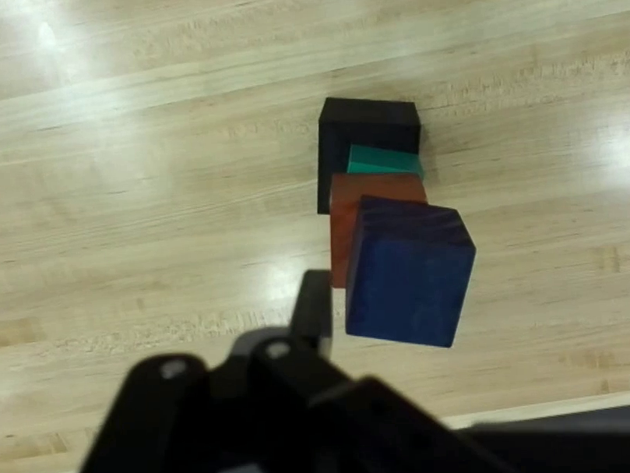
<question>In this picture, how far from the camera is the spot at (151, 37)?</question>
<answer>Maybe 42.2 centimeters.</answer>
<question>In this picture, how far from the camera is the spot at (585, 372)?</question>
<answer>Maybe 50.5 centimeters.</answer>
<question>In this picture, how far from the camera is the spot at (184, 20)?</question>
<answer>Maybe 41.4 centimeters.</answer>
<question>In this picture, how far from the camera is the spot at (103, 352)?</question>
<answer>Maybe 54.9 centimeters.</answer>
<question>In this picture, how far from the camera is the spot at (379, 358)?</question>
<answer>Maybe 52.0 centimeters.</answer>
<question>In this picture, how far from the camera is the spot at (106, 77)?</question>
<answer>Maybe 43.9 centimeters.</answer>
